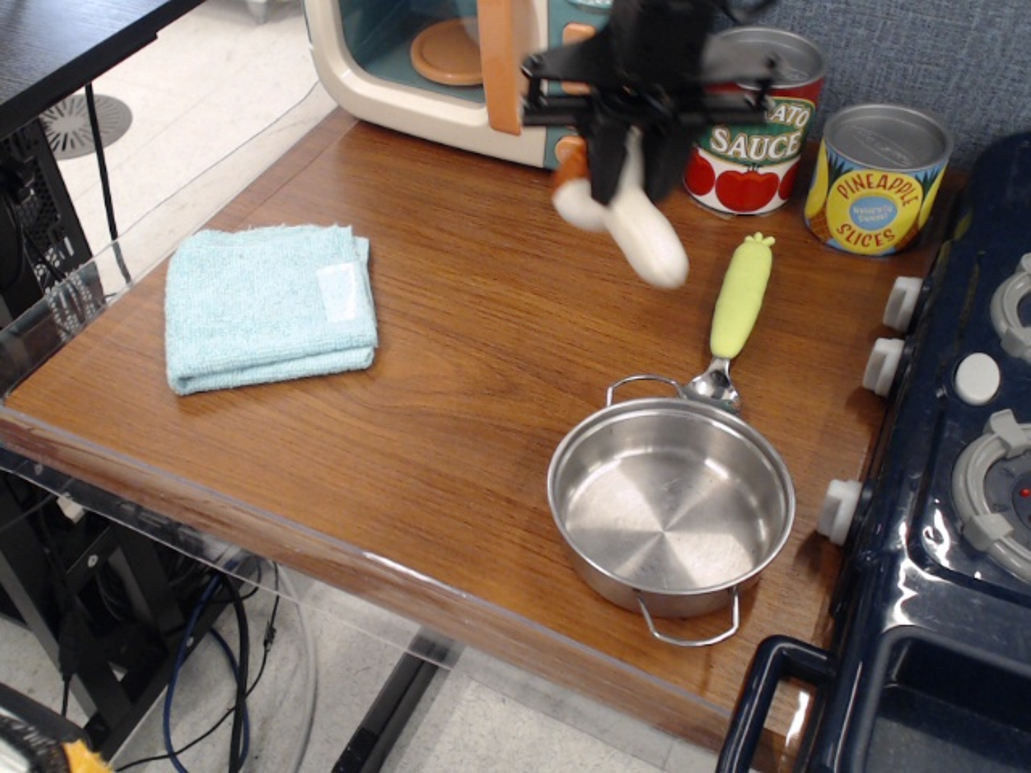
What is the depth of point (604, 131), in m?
0.384
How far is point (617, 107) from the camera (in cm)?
38.3
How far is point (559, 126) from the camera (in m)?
0.393
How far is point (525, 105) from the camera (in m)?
0.385
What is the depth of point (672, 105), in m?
0.392
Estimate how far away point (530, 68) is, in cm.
37.0
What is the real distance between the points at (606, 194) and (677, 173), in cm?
3.1
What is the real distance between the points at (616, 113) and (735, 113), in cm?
5.1
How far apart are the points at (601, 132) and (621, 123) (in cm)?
0.8
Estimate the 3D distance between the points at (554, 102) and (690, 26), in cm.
6.3
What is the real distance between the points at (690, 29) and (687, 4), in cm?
2.0
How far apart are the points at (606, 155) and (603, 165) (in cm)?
0.6
